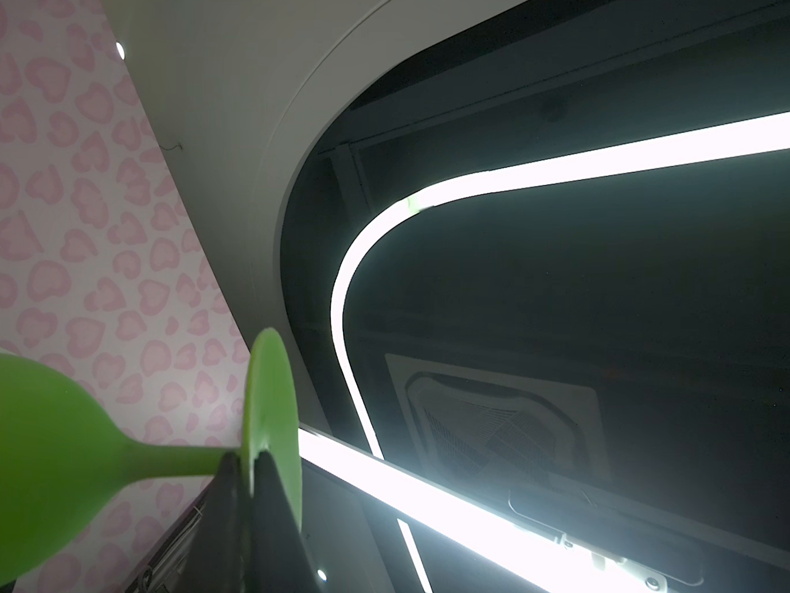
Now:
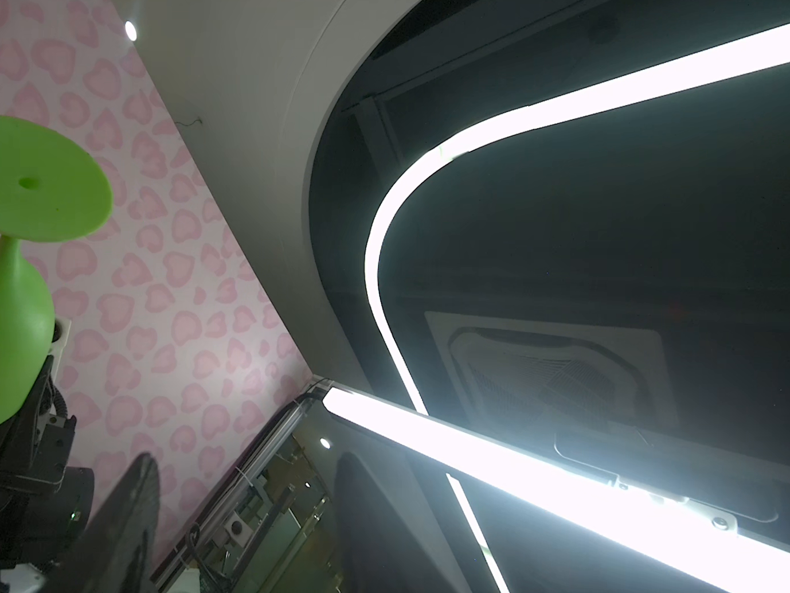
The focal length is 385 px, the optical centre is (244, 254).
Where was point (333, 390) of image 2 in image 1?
[299, 431]
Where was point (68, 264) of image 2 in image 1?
[40, 284]
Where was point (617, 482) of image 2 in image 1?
[562, 539]
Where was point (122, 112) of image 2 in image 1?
[111, 137]
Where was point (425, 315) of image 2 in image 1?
[385, 357]
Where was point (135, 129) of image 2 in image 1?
[122, 154]
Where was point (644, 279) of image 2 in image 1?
[583, 339]
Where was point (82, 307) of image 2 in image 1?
[50, 330]
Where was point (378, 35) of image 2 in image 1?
[358, 89]
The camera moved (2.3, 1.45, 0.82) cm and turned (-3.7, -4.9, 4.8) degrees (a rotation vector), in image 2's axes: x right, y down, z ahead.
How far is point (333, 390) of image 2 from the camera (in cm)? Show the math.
Same point in image 1: (299, 431)
Lens distortion: small, but non-square pixels can throw off triangulation
Depth ~ 89.3 cm
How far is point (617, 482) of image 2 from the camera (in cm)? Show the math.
Same point in image 1: (562, 539)
Lens distortion: small, but non-square pixels can throw off triangulation
Depth ~ 47.8 cm
